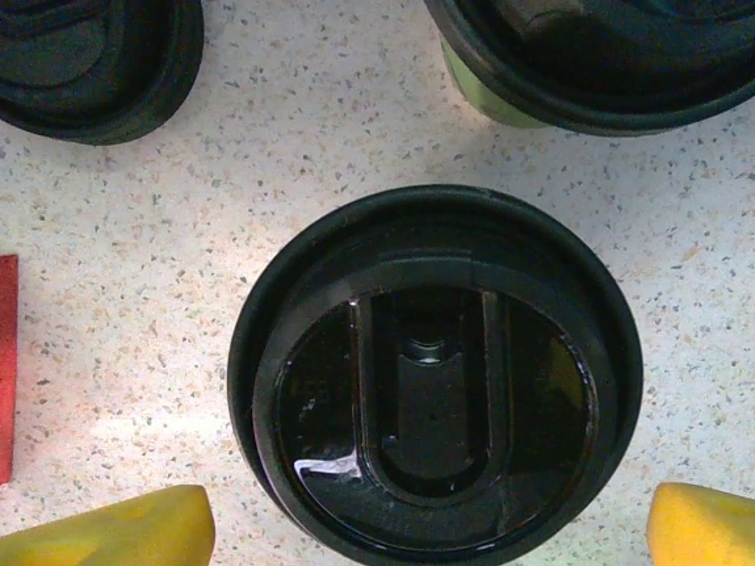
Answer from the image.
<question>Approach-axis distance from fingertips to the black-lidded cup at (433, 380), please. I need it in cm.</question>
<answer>1.3</answer>
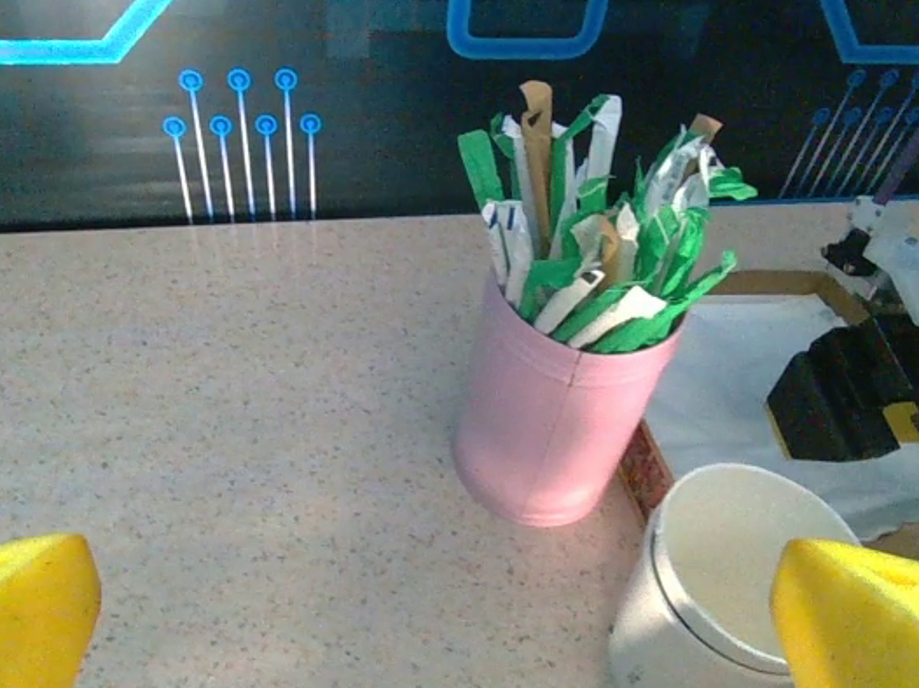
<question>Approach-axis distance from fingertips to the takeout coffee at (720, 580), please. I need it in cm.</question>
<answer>18.4</answer>
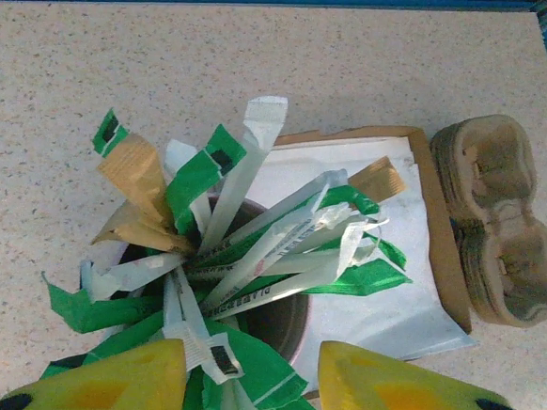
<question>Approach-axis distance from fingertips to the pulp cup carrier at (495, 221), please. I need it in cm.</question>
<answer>26.4</answer>
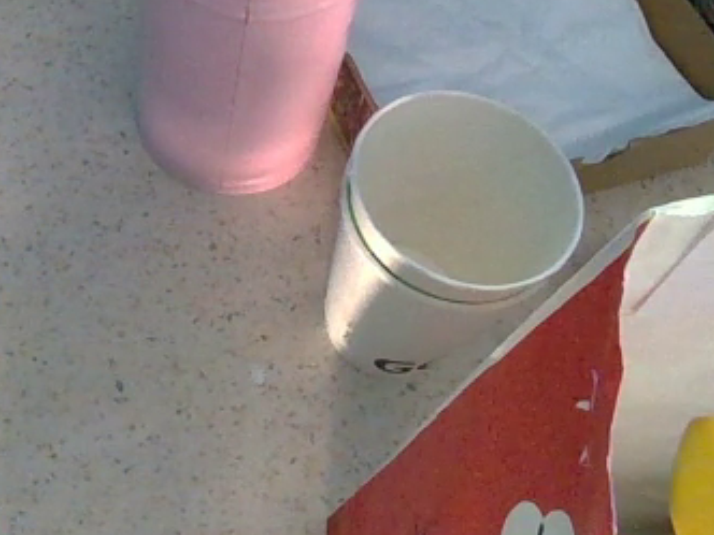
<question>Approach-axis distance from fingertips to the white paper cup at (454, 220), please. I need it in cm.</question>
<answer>25.7</answer>
